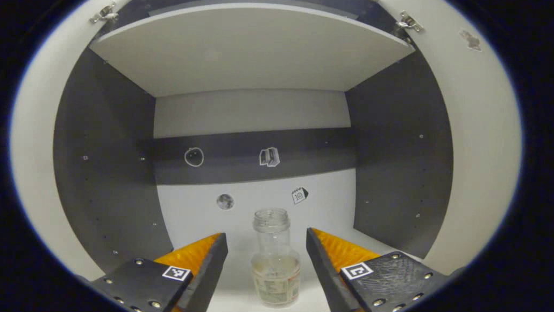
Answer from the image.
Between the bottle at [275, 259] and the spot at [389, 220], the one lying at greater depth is the spot at [389, 220].
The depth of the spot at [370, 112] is 0.354 m.
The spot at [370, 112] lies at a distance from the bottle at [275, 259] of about 0.382 m.
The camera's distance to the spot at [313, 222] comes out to 0.413 m.
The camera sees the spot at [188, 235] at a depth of 0.345 m.
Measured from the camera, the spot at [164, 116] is 0.339 m away.
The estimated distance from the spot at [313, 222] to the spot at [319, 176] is 0.140 m.
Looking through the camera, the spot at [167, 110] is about 0.340 m away.
